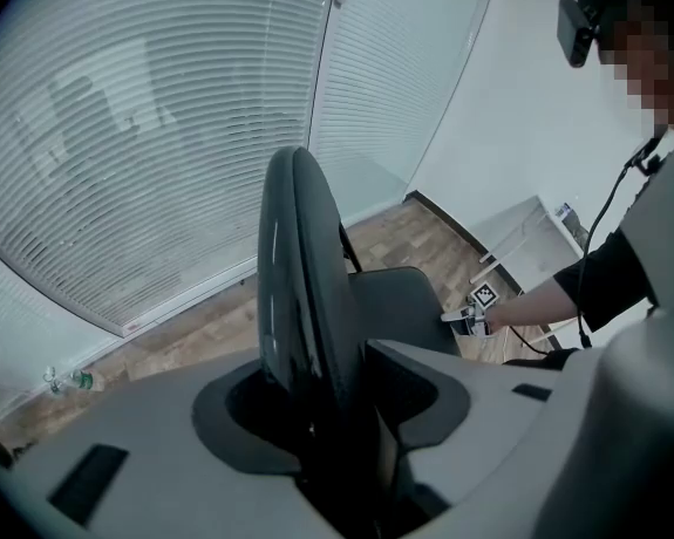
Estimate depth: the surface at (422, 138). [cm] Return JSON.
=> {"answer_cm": 100.0}
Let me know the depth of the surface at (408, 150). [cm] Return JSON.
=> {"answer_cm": 101.3}
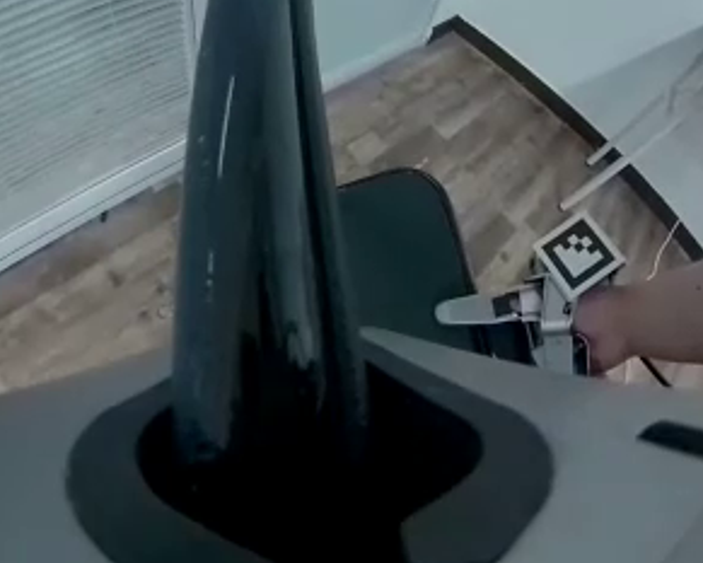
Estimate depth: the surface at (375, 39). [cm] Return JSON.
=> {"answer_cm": 117.9}
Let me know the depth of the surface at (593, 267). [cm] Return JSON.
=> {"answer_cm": 34.8}
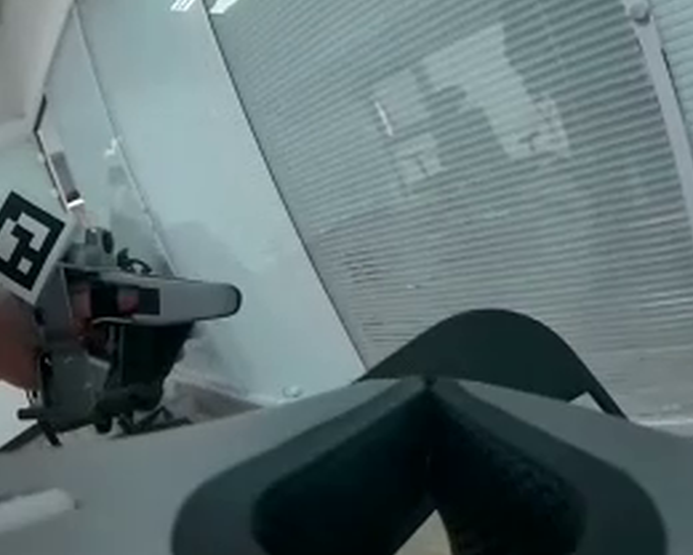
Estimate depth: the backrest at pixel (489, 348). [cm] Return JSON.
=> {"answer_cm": 52.7}
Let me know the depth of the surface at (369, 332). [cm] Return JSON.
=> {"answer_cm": 146.5}
